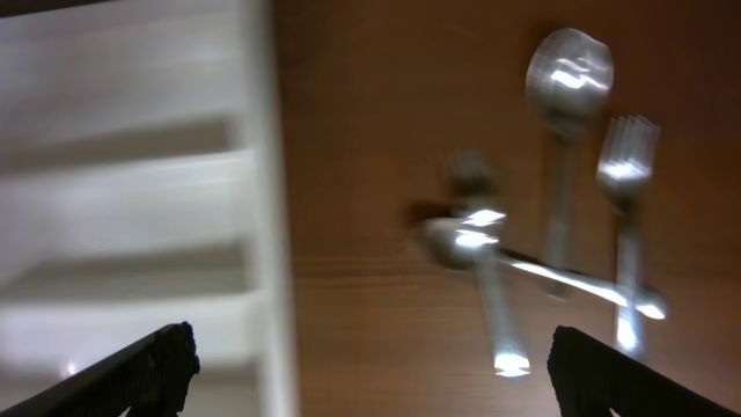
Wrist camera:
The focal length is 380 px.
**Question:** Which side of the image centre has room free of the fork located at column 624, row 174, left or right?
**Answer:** left

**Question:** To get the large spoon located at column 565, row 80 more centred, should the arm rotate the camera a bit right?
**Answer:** yes

